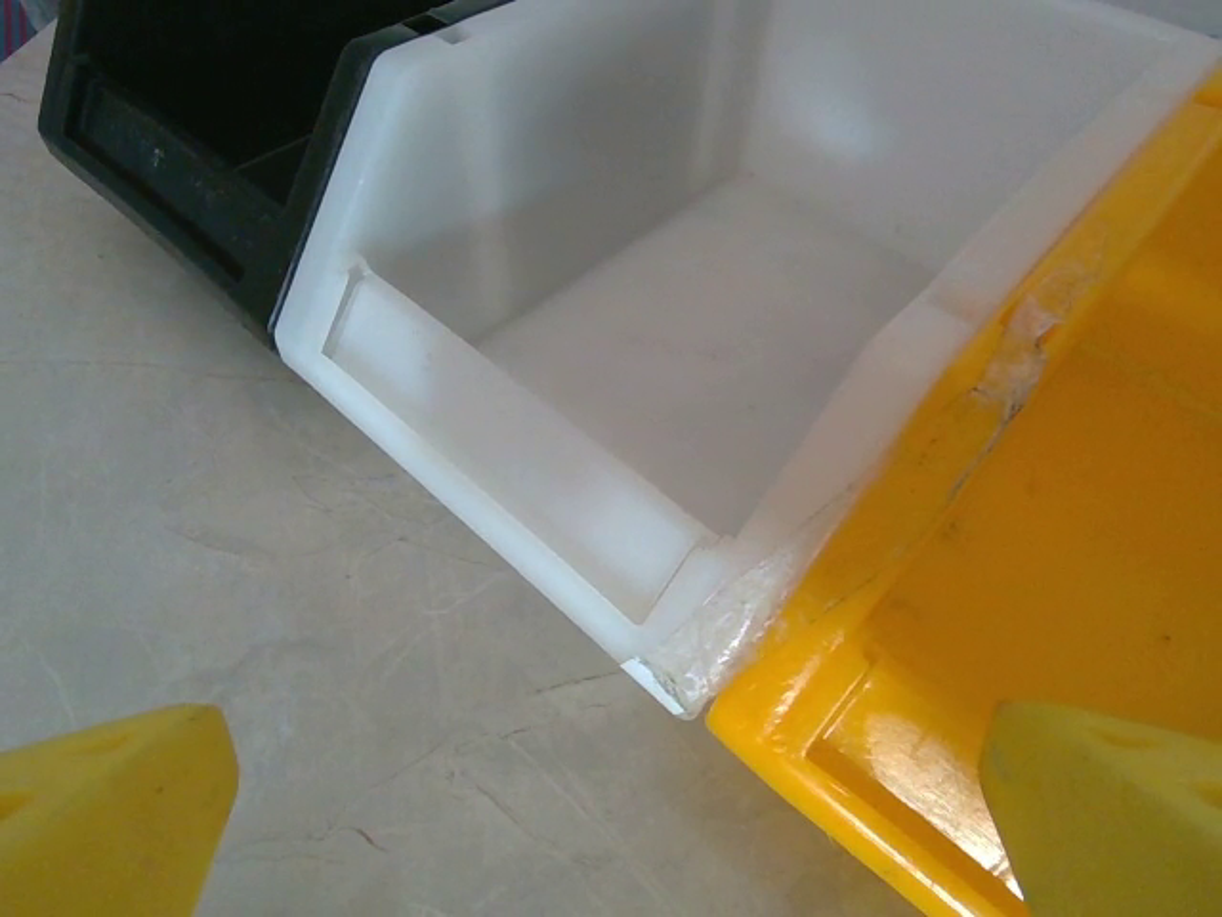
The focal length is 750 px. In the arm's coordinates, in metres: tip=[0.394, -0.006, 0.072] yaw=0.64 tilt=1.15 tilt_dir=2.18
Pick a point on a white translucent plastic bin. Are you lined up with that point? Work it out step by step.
White translucent plastic bin: at (646, 258)
Where the gripper would land if lowered vertically: (588, 847)
Gap right in the picture: about 0.018 m
Gap up in the picture: about 0.166 m
Picture right, in the arm's axes = (cos(yaw), sin(yaw)) = (cos(0.64), sin(0.64)) = (0.802, 0.597)
Picture up, in the arm's axes = (-sin(yaw), cos(yaw)) = (-0.597, 0.802)
Move = gap right * picture right + gap up * picture up = 0.018 * (0.802, 0.597) + 0.166 * (-0.597, 0.802) = (-0.085, 0.144) m
Target = tip + move = (0.394, -0.006) + (-0.085, 0.144) = (0.309, 0.138) m
Distance to move = sqrt((-0.085)^2 + 0.144^2) = 0.167 m
Lined up (within 0.02 m)? 0.167 >= 0.02, so no
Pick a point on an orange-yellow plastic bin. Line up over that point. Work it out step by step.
Orange-yellow plastic bin: at (1028, 554)
Where the gripper would land if lowered vertically: (588, 847)
Gap right in the picture: about 0.102 m
Gap up in the picture: about 0.060 m
Picture right, in the arm's axes = (cos(yaw), sin(yaw)) = (cos(0.64), sin(0.64)) = (0.802, 0.597)
Picture up, in the arm's axes = (-sin(yaw), cos(yaw)) = (-0.597, 0.802)
Move = gap right * picture right + gap up * picture up = 0.102 * (0.802, 0.597) + 0.060 * (-0.597, 0.802) = (0.046, 0.109) m
Target = tip + move = (0.394, -0.006) + (0.046, 0.109) = (0.440, 0.103) m
Distance to move = sqrt(0.046^2 + 0.109^2) = 0.118 m
Lined up already (within 0.02 m)? 0.118 >= 0.02, so no
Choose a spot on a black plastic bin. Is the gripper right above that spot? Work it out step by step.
Black plastic bin: at (201, 113)
Where the gripper would land if lowered vertically: (588, 847)
Gap right in the picture: about -0.123 m
Gap up in the picture: about 0.201 m
Picture right, in the arm's axes = (cos(yaw), sin(yaw)) = (cos(0.64), sin(0.64)) = (0.802, 0.597)
Picture up, in the arm's axes = (-sin(yaw), cos(yaw)) = (-0.597, 0.802)
Move = gap right * picture right + gap up * picture up = -0.123 * (0.802, 0.597) + 0.201 * (-0.597, 0.802) = (-0.219, 0.088) m
Target = tip + move = (0.394, -0.006) + (-0.219, 0.088) = (0.175, 0.082) m
Distance to move = sqrt((-0.219)^2 + 0.088^2) = 0.236 m
Lined up (within 0.02 m)? 0.236 >= 0.02, so no
